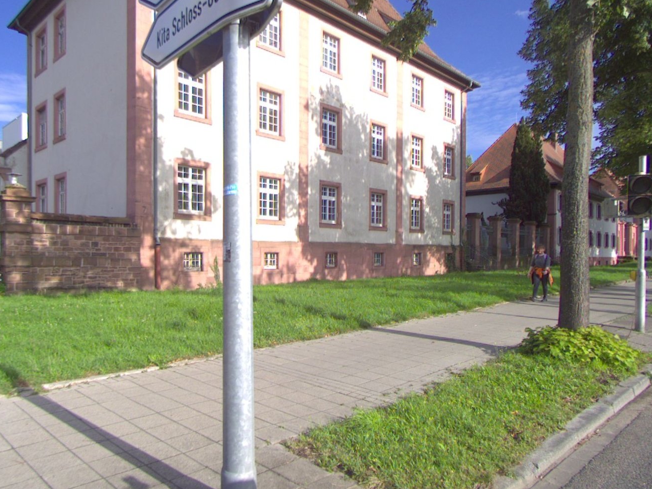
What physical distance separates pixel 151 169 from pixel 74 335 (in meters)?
9.55

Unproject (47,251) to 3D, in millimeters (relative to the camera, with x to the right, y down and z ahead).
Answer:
(-7619, 164, 12711)

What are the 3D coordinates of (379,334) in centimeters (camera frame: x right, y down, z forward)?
(88, 144, 840)

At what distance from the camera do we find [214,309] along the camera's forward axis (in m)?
9.00

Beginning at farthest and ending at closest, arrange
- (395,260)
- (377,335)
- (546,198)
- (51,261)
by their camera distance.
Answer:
(546,198)
(395,260)
(51,261)
(377,335)

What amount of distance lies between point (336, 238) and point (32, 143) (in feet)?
48.3

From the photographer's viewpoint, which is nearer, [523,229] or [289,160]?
[289,160]

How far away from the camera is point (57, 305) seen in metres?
9.03

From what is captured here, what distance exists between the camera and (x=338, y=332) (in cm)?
859

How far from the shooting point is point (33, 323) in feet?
24.1

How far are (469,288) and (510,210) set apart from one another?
1219 inches

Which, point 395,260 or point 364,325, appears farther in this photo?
point 395,260

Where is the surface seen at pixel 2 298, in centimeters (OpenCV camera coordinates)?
(-693, 112, 978)

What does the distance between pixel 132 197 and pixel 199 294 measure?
18.9ft

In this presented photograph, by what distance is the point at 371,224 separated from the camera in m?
24.7

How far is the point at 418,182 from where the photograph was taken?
2816cm

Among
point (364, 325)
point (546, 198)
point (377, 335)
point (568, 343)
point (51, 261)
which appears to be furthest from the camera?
point (546, 198)

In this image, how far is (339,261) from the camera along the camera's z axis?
2273 cm

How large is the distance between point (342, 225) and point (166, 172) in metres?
9.48

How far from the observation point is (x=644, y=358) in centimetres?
733

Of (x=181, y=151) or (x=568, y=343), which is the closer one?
(x=568, y=343)

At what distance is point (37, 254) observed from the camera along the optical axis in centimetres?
1250

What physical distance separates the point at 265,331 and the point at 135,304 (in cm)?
304
